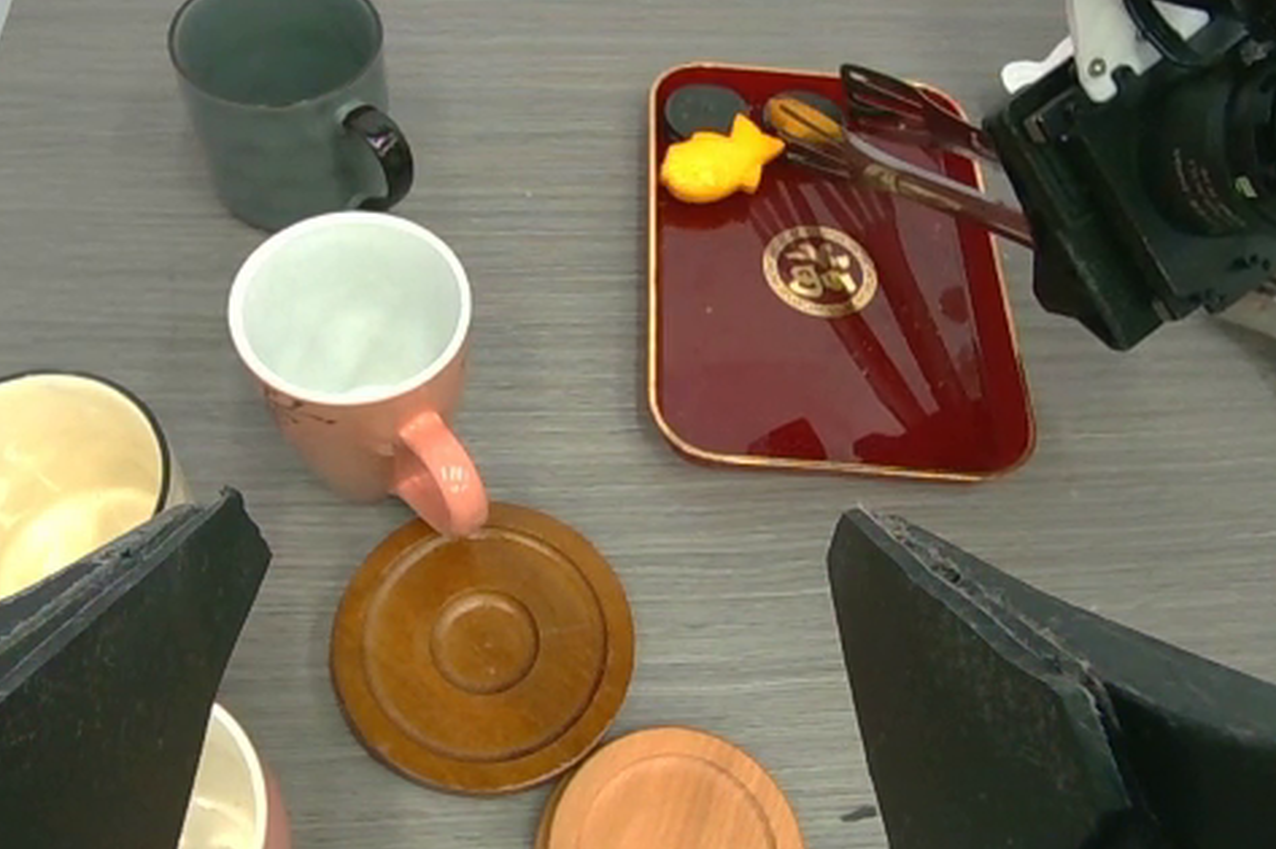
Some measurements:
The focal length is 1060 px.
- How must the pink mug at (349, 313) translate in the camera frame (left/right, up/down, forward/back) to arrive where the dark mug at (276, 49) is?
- 5.1cm left / 13.0cm up / 8.2cm forward
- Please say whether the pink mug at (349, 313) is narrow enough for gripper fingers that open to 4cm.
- No
